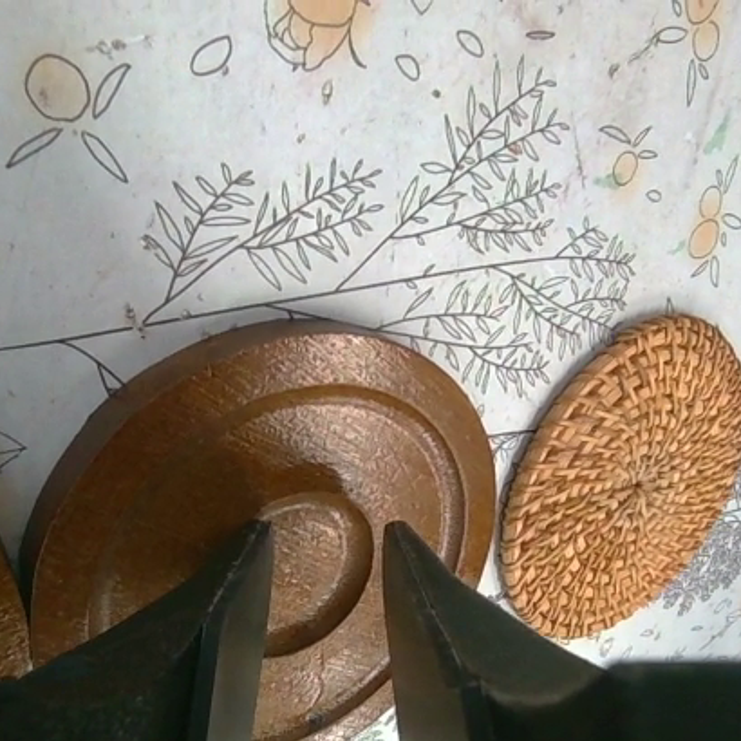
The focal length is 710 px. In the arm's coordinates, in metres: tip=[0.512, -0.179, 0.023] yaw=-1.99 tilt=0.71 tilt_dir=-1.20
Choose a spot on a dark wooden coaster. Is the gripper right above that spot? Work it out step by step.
Dark wooden coaster: at (322, 429)
Going straight down, the gripper lands at: (322, 531)
Gap right in the image ≈ -0.001 m
Gap up in the image ≈ 0.024 m
Image right, in the arm's axes = (cos(yaw), sin(yaw)) = (cos(-1.99), sin(-1.99)) = (-0.407, -0.913)
Image up, in the arm's axes = (-sin(yaw), cos(yaw)) = (0.913, -0.407)
Move = gap right * image right + gap up * image up = -0.001 * (-0.407, -0.913) + 0.024 * (0.913, -0.407) = (0.022, -0.009) m
Goal = tip + move = (0.512, -0.179) + (0.022, -0.009) = (0.534, -0.188) m
Length of the move = sqrt(0.022^2 + (-0.009)^2) = 0.024 m
Lined up (within 0.02 m)? 0.024 >= 0.02, so no
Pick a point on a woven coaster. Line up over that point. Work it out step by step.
Woven coaster: at (622, 483)
Going straight down, the gripper lands at: (322, 531)
Gap right in the image ≈ 0.106 m
Gap up in the image ≈ -0.017 m (measured in the arm's xy plane; from this camera angle, the point appears above the landing spot)
Image right, in the arm's axes = (cos(yaw), sin(yaw)) = (cos(-1.99), sin(-1.99)) = (-0.407, -0.913)
Image up, in the arm's axes = (-sin(yaw), cos(yaw)) = (0.913, -0.407)
Move = gap right * image right + gap up * image up = 0.106 * (-0.407, -0.913) + (-0.017) * (0.913, -0.407) = (-0.059, -0.090) m
Goal = tip + move = (0.512, -0.179) + (-0.059, -0.090) = (0.453, -0.269) m
Length of the move = sqrt((-0.059)^2 + (-0.090)^2) = 0.108 m
Lined up before the move (within 0.02 m)? 0.108 >= 0.02, so no
